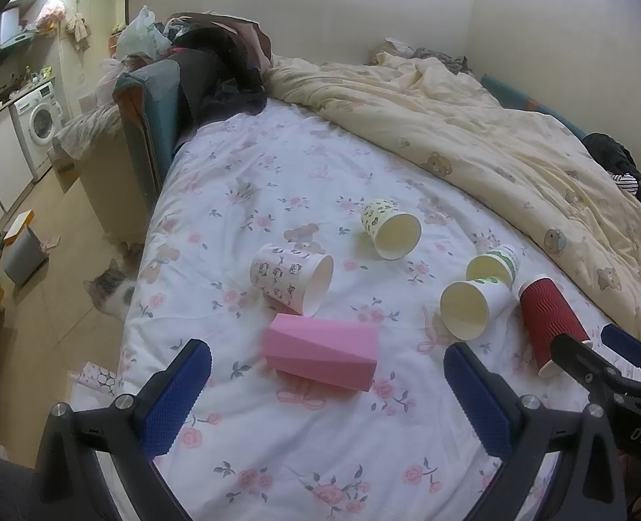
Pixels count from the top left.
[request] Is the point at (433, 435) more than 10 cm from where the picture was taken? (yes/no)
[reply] Yes.
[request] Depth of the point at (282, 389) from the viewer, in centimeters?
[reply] About 23.6 cm.
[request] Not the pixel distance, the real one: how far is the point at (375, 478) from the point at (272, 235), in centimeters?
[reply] About 31.8 cm.
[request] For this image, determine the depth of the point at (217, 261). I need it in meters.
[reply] About 0.328 m.
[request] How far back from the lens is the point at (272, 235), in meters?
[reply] About 0.374 m.
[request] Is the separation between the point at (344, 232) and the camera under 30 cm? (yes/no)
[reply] No.
